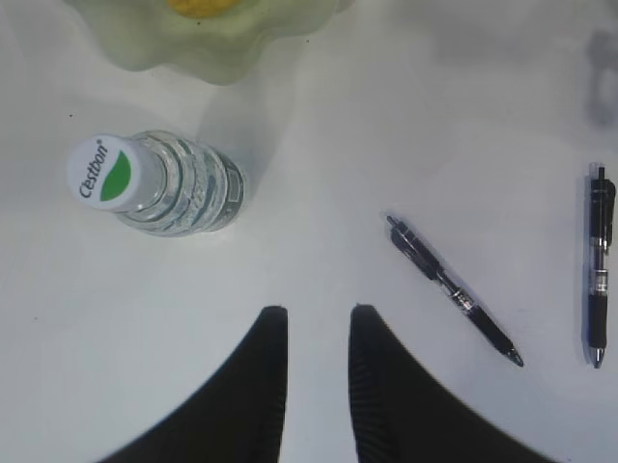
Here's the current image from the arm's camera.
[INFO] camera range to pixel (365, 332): 4.0 in
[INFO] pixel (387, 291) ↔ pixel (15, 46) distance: 13.8 in
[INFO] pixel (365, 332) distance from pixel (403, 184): 10.7 in
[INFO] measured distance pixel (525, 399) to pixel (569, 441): 1.8 in
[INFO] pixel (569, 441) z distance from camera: 14.1 in
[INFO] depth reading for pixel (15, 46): 14.9 in
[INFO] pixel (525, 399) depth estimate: 14.2 in
